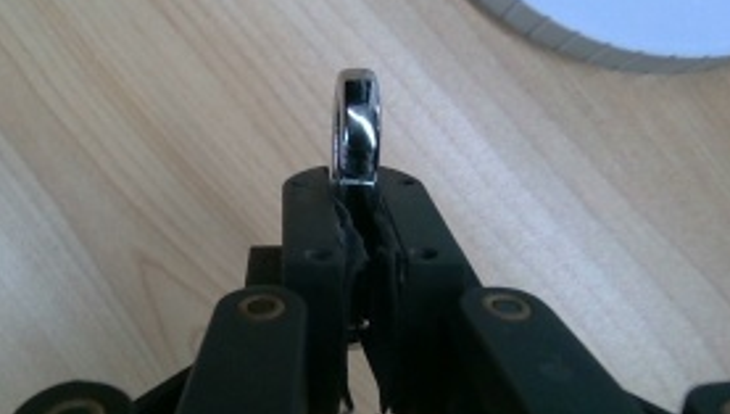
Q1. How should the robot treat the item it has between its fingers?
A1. Keep a steady, gentle grip on it, since its smooth surface could slip.

Q2. Compare the depth of the spot seen at column 357, row 127 and the wooden table seen at column 6, row 104; which is closer to the camera?
A2. The spot seen at column 357, row 127.

Q3. For this image, determine the depth of the spot at column 594, row 46. (in millimetres) A rough figure will do. Spell it out.
A3. One hundred eighty-six millimetres.

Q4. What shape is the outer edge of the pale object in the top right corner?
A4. Curved, like part of a circle

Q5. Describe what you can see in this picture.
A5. A black gripper holds a shiny metal object above a light wood-grain surface, with part of a pale, grey-rimmed object at the top right.

Q6. Can you tell how far the spot seen at column 531, row 22 is from the camera (millimetres)? A rough figure will do. Spell it out.
A6. One hundred eighty-six millimetres.

